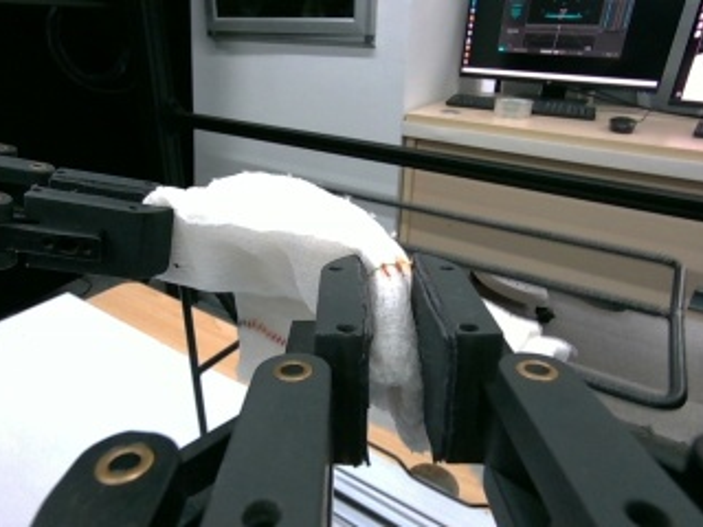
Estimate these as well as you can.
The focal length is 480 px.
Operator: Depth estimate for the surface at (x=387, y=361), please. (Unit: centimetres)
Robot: Approximately 9.1 cm.
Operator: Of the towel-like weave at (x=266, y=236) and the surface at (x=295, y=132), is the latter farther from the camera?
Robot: Yes
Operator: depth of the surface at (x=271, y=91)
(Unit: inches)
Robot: Approximately 62.4 in.
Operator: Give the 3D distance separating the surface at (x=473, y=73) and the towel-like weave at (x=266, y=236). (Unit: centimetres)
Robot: ~172.1 cm
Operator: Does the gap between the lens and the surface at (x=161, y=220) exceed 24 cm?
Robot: No
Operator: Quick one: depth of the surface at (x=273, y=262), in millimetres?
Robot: About 134 mm from the camera.
